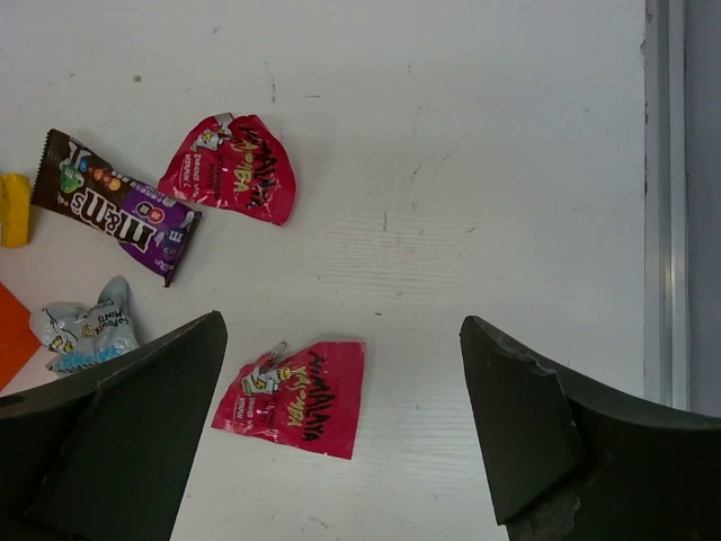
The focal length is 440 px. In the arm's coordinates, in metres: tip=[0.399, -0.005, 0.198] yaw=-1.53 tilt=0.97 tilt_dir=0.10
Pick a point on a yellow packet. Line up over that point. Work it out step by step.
Yellow packet: pixel (14, 185)
Spot straight below the gripper: (373, 319)
Gap right in the picture ≈ -0.264 m
Gap up in the picture ≈ 0.097 m
Picture right, in the arm's axes = (cos(yaw), sin(yaw)) = (cos(-1.53), sin(-1.53)) = (0.041, -0.999)
Picture up, in the arm's axes = (-sin(yaw), cos(yaw)) = (0.999, 0.041)
Move = gap right × picture right + gap up × picture up = -0.264 × (0.041, -0.999) + 0.097 × (0.999, 0.041) = (0.086, 0.268) m
New position = tip + move = (0.399, -0.005) + (0.086, 0.268) = (0.485, 0.263) m
Distance to move = √(0.086² + 0.268²) = 0.281 m
Lined up before the move (within 0.02 m)? 0.281 ≥ 0.02, so no
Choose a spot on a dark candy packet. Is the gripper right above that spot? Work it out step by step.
Dark candy packet: pixel (79, 186)
Spot straight below the gripper: (373, 319)
Gap right in the picture ≈ -0.218 m
Gap up in the picture ≈ 0.097 m
Picture right, in the arm's axes = (cos(yaw), sin(yaw)) = (cos(-1.53), sin(-1.53)) = (0.041, -0.999)
Picture up, in the arm's axes = (-sin(yaw), cos(yaw)) = (0.999, 0.041)
Move = gap right × picture right + gap up × picture up = -0.218 × (0.041, -0.999) + 0.097 × (0.999, 0.041) = (0.088, 0.222) m
New position = tip + move = (0.399, -0.005) + (0.088, 0.222) = (0.487, 0.217) m
Distance to move = √(0.088² + 0.222²) = 0.239 m
Lined up (within 0.02 m)? 0.239 ≥ 0.02, so no
